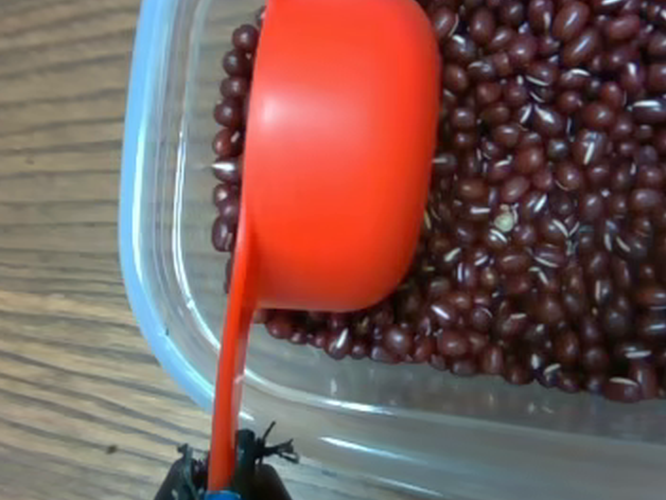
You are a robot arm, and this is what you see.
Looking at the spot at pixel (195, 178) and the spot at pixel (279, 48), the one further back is the spot at pixel (195, 178).
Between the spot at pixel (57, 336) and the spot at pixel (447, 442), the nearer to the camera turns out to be the spot at pixel (447, 442).
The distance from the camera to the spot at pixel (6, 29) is 20.9 cm.
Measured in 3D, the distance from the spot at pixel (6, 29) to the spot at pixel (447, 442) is 20.6 cm.
